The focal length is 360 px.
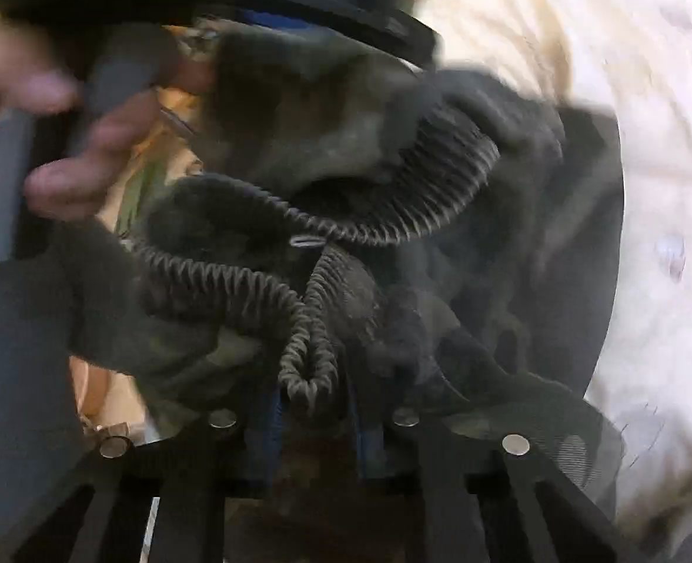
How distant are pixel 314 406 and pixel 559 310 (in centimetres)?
13.0

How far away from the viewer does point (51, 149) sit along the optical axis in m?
0.079

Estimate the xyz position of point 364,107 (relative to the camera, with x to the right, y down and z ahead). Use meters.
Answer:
(0.009, -0.072, 0.139)

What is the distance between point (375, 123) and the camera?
0.137 meters

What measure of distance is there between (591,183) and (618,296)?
0.063m

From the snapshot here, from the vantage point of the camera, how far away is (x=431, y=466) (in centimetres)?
6.5

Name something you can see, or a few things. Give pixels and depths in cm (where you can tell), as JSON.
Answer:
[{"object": "pants", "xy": [328, 131]}, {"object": "ribbed elastic waistband", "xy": [422, 202], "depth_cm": 14.2}]

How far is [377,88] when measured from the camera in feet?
0.451

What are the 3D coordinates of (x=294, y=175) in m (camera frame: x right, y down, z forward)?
(-0.021, -0.043, 0.143)

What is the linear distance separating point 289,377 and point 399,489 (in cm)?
4.5

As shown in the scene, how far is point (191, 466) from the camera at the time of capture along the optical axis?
6.2 cm

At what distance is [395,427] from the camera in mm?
79

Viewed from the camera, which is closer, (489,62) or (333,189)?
(333,189)

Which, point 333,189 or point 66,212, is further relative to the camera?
point 333,189

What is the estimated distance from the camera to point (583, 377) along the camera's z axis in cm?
15.0

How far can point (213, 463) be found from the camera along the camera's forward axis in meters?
0.064

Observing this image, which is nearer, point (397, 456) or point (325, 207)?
point (397, 456)

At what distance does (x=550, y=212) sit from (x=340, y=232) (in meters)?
0.109
